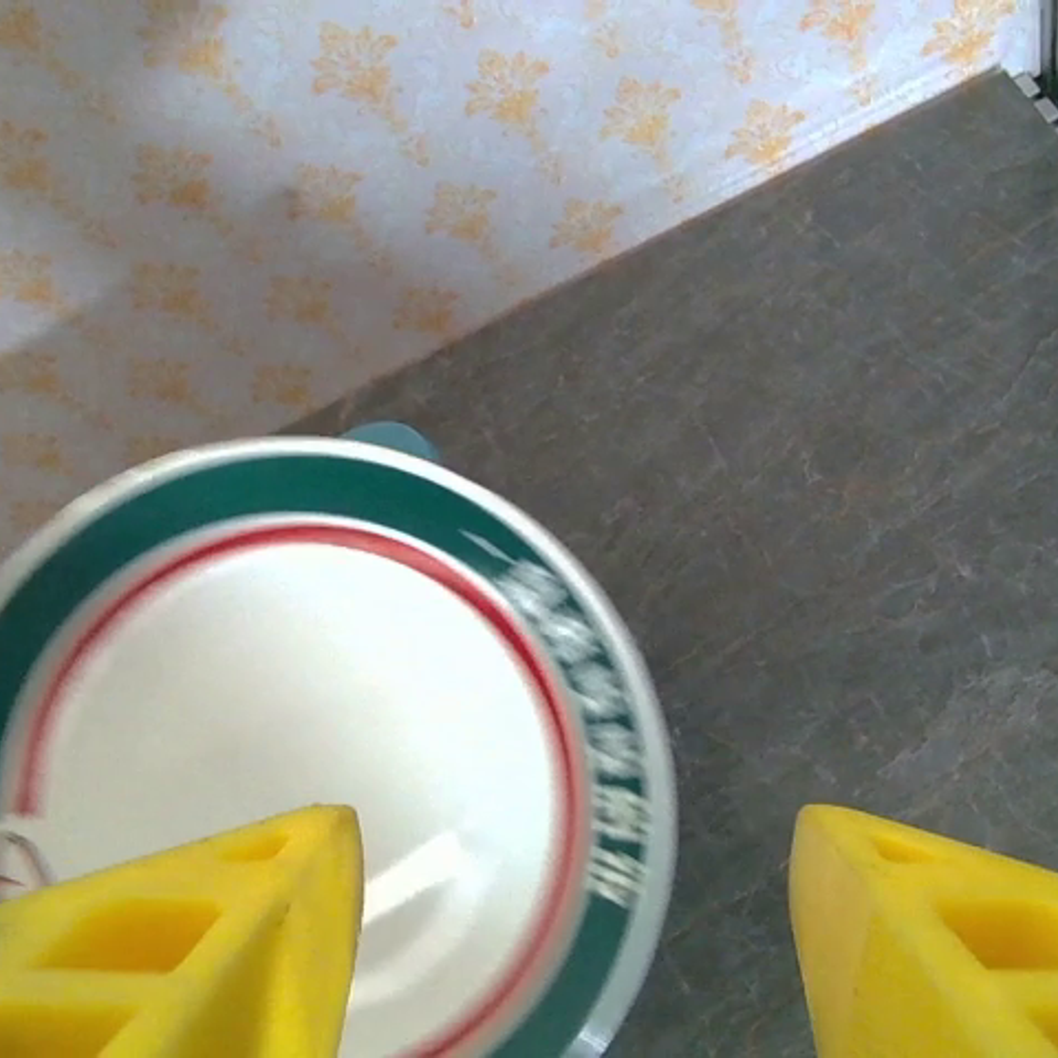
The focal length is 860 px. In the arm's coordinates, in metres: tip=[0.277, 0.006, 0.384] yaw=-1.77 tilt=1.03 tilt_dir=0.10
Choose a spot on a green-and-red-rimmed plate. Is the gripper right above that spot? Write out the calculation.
Green-and-red-rimmed plate: pixel (254, 629)
Spot straight below the gripper: (936, 964)
Offset right in the image: about -0.123 m
Offset up in the image: about 0.070 m
Image right, in the arm's axes = (cos(yaw), sin(yaw)) = (cos(-1.77), sin(-1.77)) = (-0.198, -0.980)
Image up, in the arm's axes = (-sin(yaw), cos(yaw)) = (0.980, -0.198)
Move = offset right * image right + offset up * image up = -0.123 * (-0.198, -0.980) + 0.070 * (0.980, -0.198) = (0.093, 0.107) m
New position = tip + move = (0.277, 0.006) + (0.093, 0.107) = (0.370, 0.113) m
Distance to move = sqrt(0.093^2 + 0.107^2) = 0.142 m
Lined up (within 0.02 m)? 0.142 >= 0.02, so no
